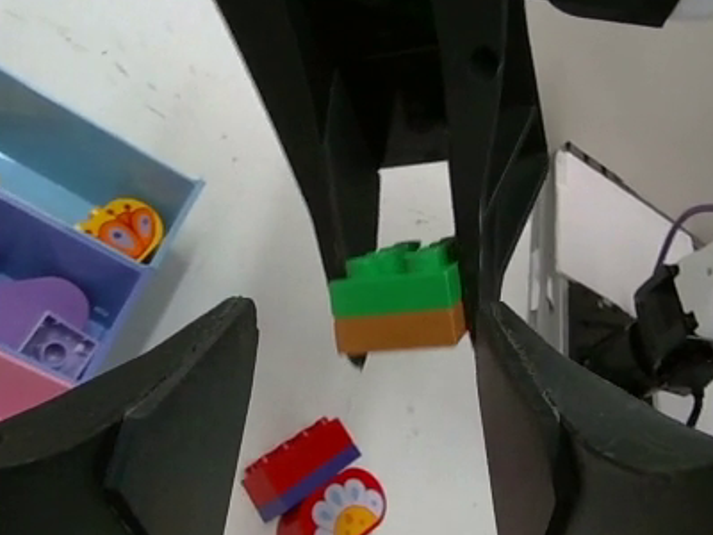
1. How far apart are the jaw tips and the green brick, in cm? Tell me briefly.
3.0cm, roughly.
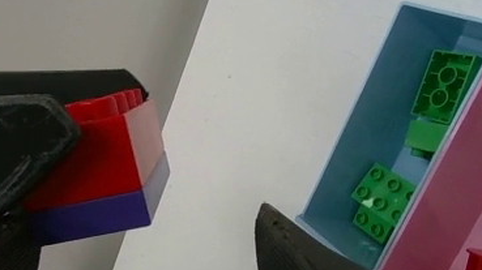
2. How far apart are the jaw tips and the red lego brick located at (119, 150), in cm? Tell me briefly.
3.1cm, roughly.
